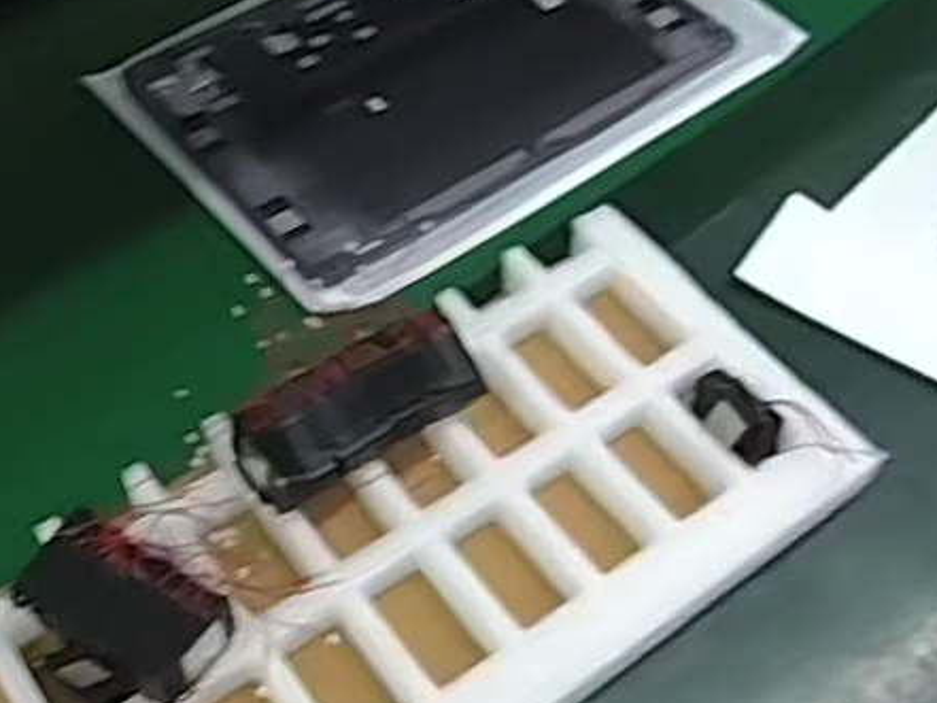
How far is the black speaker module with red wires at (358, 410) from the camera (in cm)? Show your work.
Edges: (241, 473), (460, 339)
True size ≈ 9.1 cm
Size in pixels = √((460 − 241)² + (473 − 339)²) = 257 px
Focal length ≈ 1280 px
Distance = focal length × true size ÷ size in pixels = 1280 × 9.1 ÷ 257 = 45.3 cm
